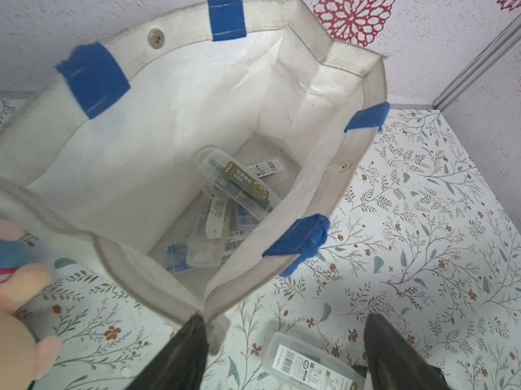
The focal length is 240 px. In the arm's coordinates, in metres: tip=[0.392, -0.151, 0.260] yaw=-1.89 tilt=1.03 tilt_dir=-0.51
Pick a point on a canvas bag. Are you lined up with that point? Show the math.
Canvas bag: at (133, 145)
Going straight down, the gripper lands at: (232, 337)
Gap right in the image ≈ -0.120 m
Gap up in the image ≈ 0.139 m
Image right, in the arm's axes = (cos(yaw), sin(yaw)) = (cos(-1.89), sin(-1.89)) = (-0.314, -0.949)
Image up, in the arm's axes = (-sin(yaw), cos(yaw)) = (0.949, -0.314)
Move = gap right × image right + gap up × image up = -0.120 × (-0.314, -0.949) + 0.139 × (0.949, -0.314) = (0.170, 0.070) m
New position = tip + move = (0.392, -0.151) + (0.170, 0.070) = (0.562, -0.081) m
Length of the move = √(0.170² + 0.070²) = 0.184 m
Lined up (within 0.02 m)? 0.184 ≥ 0.02, so no
